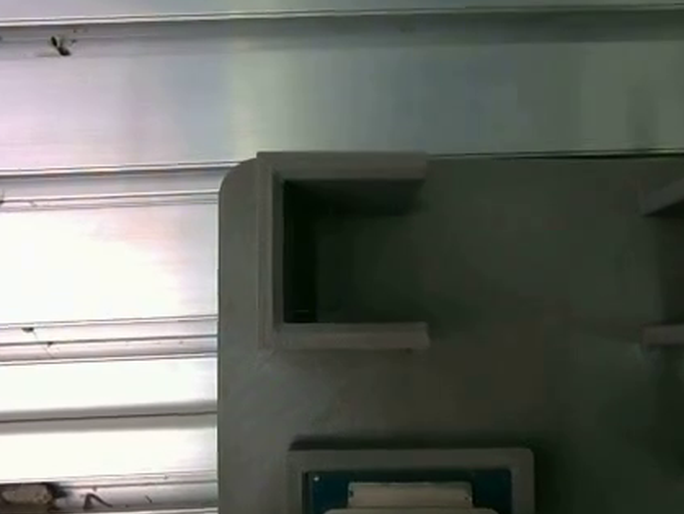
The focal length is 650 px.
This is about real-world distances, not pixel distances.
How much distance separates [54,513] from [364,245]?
0.106 metres

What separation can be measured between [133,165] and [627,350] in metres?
0.136

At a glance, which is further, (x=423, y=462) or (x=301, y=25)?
(x=301, y=25)

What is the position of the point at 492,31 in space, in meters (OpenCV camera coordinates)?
(0.041, -0.061, 0.178)

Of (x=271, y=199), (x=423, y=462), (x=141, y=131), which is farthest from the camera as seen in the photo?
(x=141, y=131)

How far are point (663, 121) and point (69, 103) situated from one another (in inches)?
6.21

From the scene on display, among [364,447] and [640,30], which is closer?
[364,447]

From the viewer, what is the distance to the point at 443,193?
0.166m

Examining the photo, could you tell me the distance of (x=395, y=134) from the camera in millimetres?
173

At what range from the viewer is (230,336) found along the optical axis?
162 millimetres

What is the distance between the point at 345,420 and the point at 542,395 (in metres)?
0.050

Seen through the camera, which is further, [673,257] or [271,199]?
[673,257]

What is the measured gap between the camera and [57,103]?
174 mm

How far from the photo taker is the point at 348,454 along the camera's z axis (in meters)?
0.147

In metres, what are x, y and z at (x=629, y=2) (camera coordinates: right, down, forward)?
(0.078, -0.069, 0.179)

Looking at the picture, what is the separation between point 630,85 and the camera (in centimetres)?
17.5

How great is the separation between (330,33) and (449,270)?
0.071m

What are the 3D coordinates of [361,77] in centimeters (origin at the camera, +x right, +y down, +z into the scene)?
(0.5, -4.7, 17.5)

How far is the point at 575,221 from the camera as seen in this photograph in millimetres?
165

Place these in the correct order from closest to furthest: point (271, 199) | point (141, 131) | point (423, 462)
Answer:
point (271, 199) → point (423, 462) → point (141, 131)

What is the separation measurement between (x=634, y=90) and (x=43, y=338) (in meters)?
0.170

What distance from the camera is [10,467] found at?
16.4 cm

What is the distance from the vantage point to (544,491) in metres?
0.157
